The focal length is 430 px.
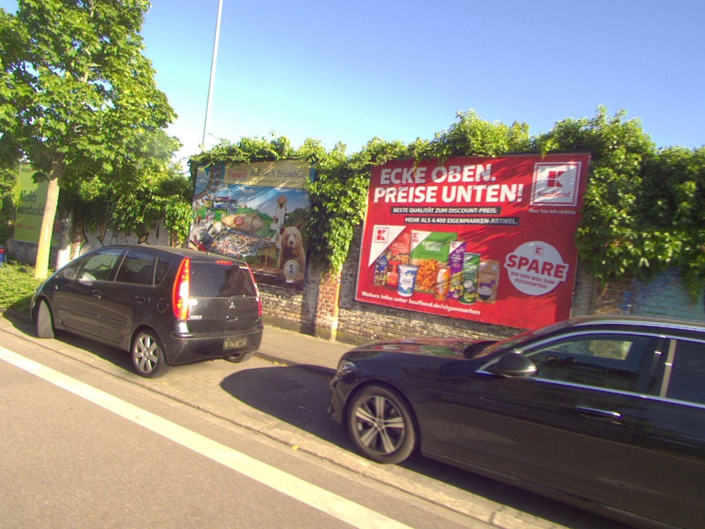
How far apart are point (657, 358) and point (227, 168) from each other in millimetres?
9128

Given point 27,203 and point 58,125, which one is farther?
point 27,203

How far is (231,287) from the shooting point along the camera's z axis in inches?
224

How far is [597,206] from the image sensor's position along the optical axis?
20.0 feet

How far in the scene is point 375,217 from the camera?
8008 millimetres

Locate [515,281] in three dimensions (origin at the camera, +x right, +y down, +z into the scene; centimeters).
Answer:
(250, 25, 673)

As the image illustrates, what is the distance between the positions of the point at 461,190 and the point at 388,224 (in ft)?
4.59

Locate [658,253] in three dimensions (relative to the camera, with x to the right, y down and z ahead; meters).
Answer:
(3.93, -0.13, 5.66)

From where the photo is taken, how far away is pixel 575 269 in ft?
20.8

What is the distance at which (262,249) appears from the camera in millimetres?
9295

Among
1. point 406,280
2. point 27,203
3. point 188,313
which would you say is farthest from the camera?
point 27,203

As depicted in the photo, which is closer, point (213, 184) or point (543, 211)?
point (543, 211)

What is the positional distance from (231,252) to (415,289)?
14.8ft

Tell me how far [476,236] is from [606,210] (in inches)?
72.5

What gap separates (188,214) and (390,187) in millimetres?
5301

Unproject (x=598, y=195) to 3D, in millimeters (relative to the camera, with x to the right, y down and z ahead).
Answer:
(3362, -903, 6044)

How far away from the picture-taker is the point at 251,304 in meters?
5.81

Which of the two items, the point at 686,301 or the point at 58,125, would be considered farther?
the point at 58,125

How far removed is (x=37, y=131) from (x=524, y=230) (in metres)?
8.68

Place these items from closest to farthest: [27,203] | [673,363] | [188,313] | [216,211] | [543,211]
1. [673,363]
2. [188,313]
3. [543,211]
4. [216,211]
5. [27,203]

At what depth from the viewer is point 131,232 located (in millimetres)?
11529

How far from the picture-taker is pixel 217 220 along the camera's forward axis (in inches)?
397

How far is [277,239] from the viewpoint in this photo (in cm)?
913
